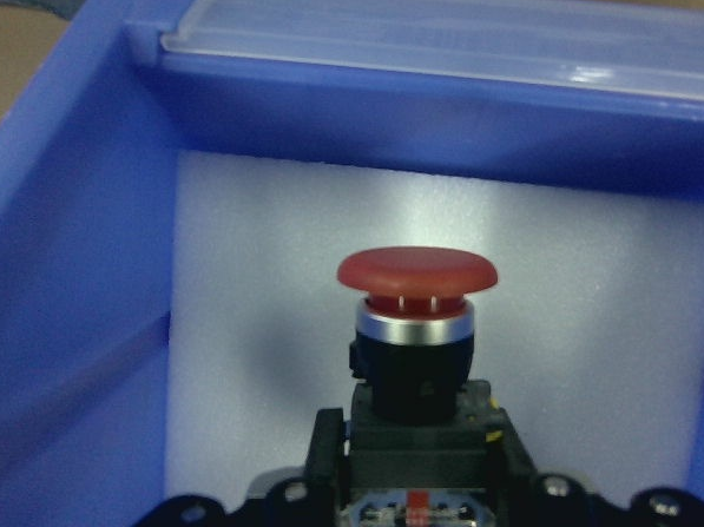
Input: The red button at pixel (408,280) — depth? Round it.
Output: about 13 centimeters
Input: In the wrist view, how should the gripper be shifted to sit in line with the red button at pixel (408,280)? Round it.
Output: left: 0 centimeters; up: 5 centimeters
